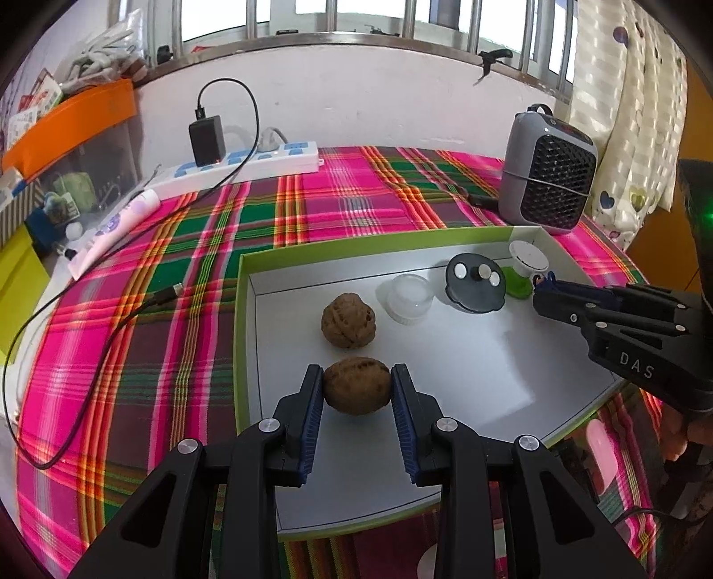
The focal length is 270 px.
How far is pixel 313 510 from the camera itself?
9.3 centimetres

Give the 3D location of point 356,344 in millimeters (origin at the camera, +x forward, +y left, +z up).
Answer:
(139, 0, -21)

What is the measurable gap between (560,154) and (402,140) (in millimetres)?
347

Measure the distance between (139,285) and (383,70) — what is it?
1.606ft

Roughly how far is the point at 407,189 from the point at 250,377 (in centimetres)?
25.8

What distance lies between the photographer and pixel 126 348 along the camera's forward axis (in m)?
0.140

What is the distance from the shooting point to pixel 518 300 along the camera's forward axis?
0.594 ft

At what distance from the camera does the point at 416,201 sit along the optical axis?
27.6 centimetres

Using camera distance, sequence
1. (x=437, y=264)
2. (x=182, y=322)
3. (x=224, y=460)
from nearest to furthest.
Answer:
(x=224, y=460) < (x=182, y=322) < (x=437, y=264)

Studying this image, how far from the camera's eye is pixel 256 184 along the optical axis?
0.300m

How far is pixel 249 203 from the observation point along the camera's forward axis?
0.265 m

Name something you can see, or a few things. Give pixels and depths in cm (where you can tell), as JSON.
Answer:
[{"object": "clear plastic cup", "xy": [409, 298]}, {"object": "dark round lid", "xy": [476, 281], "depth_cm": 16.7}, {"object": "white power strip", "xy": [278, 165], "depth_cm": 30.6}, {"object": "black charger", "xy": [205, 140], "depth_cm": 27.2}, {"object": "shallow green-edged box", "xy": [243, 285], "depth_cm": 14.2}]

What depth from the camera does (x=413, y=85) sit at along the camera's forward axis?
380 millimetres

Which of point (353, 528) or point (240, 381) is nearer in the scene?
point (353, 528)

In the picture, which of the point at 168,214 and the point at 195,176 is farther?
the point at 195,176

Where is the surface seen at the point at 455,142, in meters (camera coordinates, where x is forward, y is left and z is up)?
(0.472, -0.204, 0.332)

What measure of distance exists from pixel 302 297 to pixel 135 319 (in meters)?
0.133

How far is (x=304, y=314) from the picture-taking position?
166 millimetres
